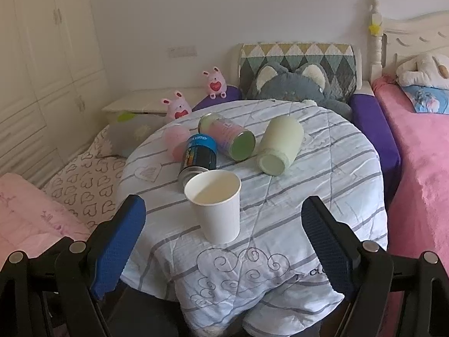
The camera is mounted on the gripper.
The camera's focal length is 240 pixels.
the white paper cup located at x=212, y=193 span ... 0.102 meters.
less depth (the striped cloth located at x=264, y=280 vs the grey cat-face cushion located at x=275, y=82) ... The striped cloth.
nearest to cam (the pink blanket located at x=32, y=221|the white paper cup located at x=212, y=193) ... The white paper cup.
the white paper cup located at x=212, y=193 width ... 0.059 meters.
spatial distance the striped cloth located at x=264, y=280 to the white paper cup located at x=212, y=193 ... 0.147 meters.
